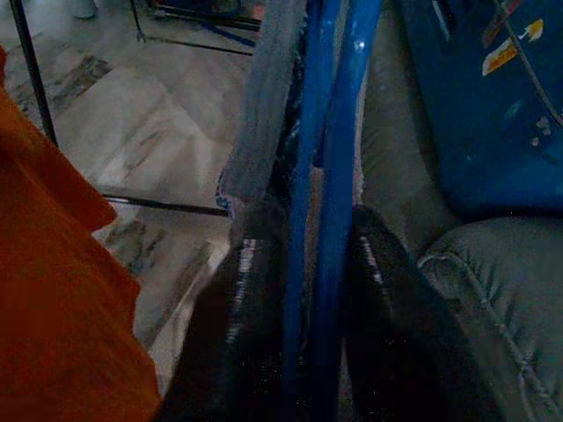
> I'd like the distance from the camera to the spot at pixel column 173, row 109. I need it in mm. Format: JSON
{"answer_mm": 1030}
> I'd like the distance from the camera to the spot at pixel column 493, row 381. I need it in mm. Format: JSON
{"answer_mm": 299}
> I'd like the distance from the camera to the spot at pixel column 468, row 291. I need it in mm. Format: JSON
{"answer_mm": 342}
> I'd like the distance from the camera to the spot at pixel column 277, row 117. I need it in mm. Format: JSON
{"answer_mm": 109}
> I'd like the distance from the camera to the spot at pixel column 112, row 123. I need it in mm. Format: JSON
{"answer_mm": 975}
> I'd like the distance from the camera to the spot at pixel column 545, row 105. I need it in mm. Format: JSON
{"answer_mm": 297}
